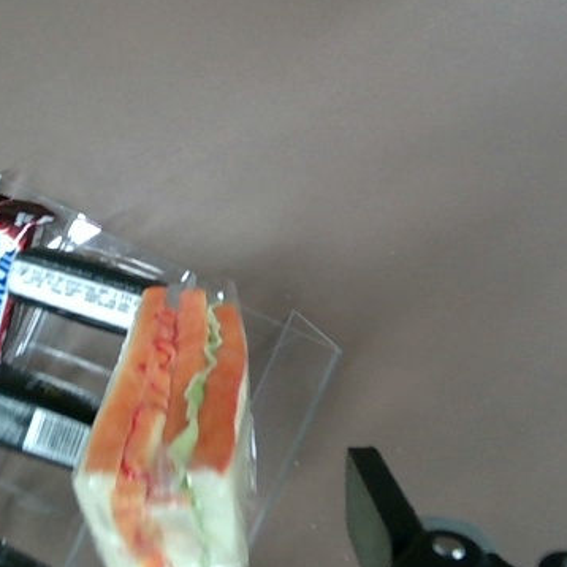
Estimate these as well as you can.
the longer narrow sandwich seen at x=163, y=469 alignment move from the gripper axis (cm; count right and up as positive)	(-0.5, -2.2)
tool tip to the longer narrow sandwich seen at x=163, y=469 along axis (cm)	3.5
